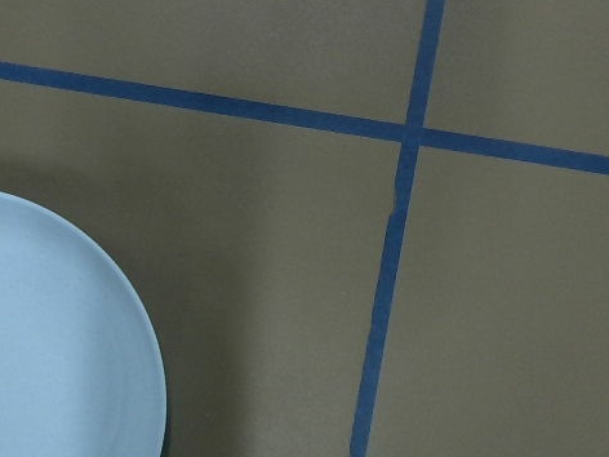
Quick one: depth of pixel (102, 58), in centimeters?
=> 33
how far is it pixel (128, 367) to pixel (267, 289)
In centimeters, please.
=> 9
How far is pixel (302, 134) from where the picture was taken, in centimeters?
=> 33
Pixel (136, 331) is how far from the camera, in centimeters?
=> 32
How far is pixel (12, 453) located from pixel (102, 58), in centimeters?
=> 23
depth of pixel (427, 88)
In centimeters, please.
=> 33
